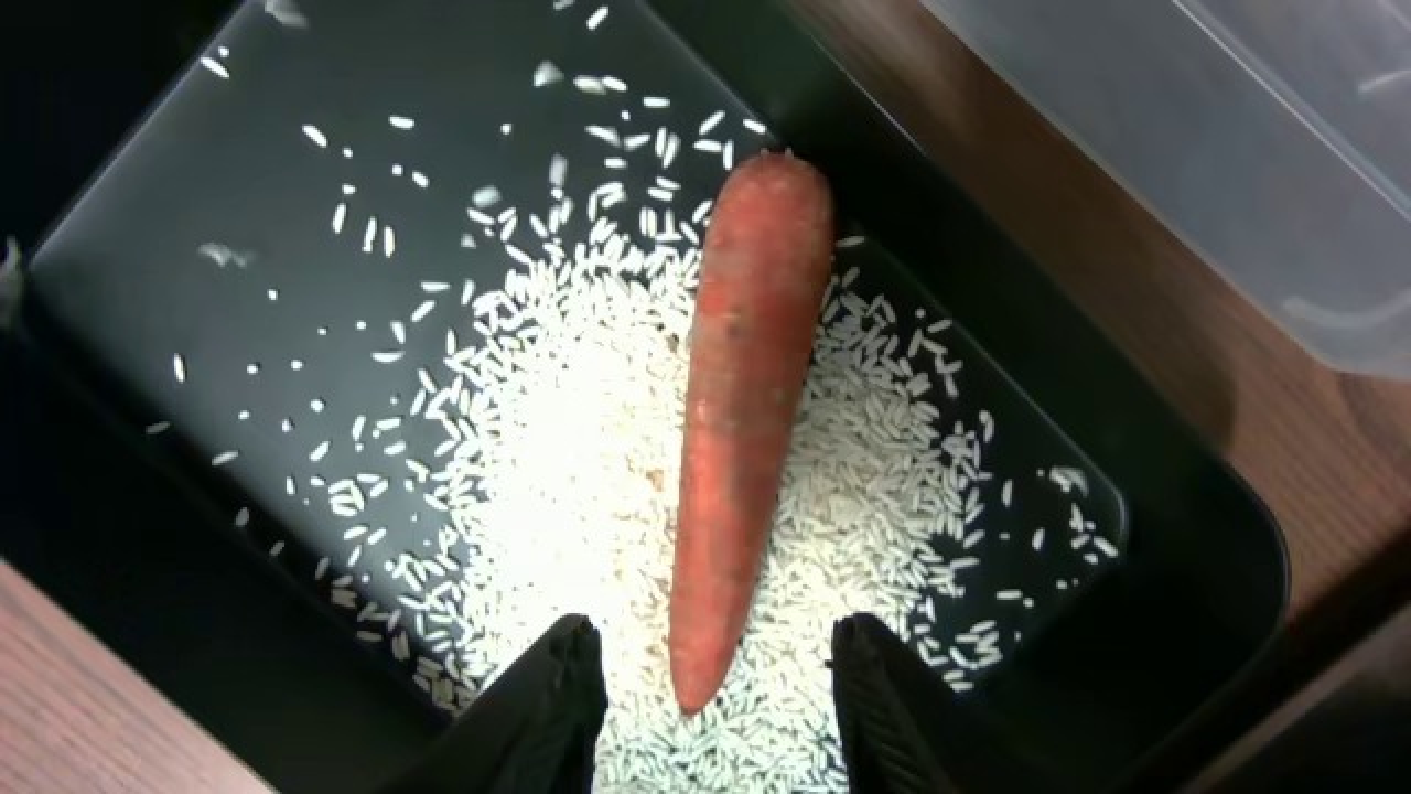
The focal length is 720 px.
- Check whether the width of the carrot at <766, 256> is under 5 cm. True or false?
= true
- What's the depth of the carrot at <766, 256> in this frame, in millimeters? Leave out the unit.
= 146
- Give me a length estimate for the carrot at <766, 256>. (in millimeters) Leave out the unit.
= 133
